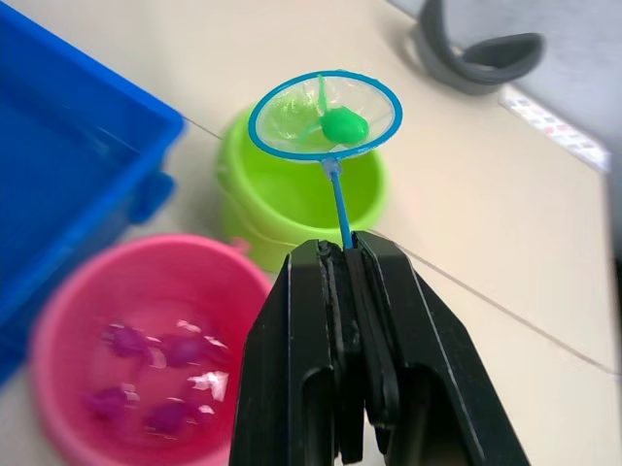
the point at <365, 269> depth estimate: 7.3 cm.
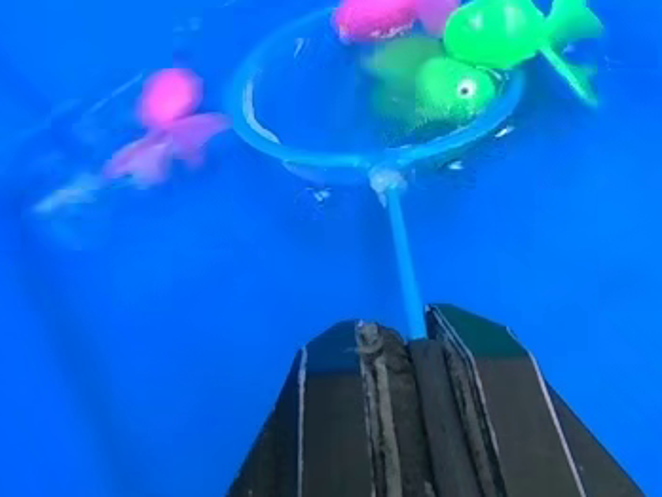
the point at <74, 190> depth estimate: 21.6 cm.
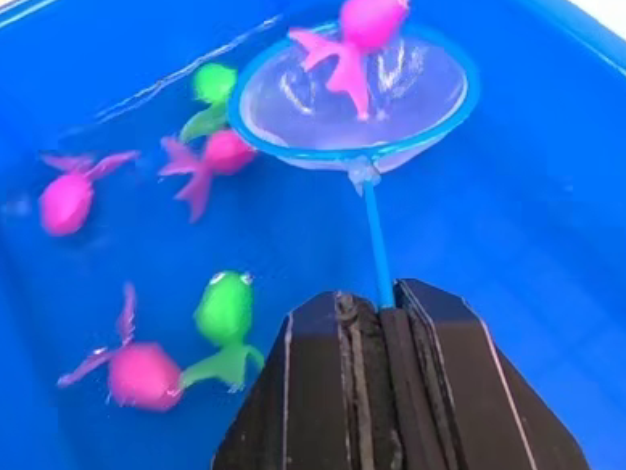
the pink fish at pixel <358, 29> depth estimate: 18.6 cm.
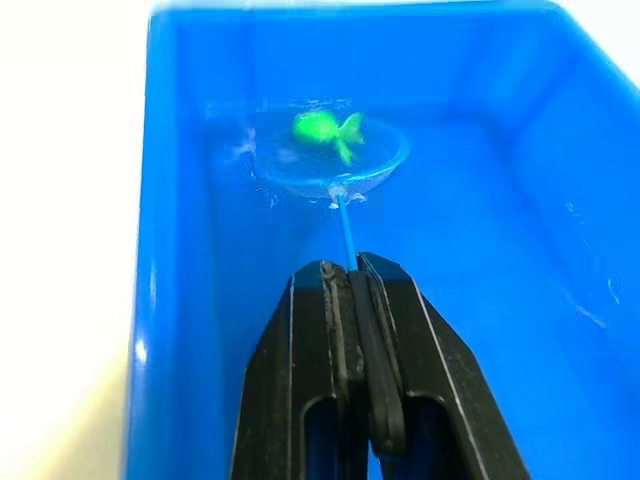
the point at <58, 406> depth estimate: 14.2 cm.
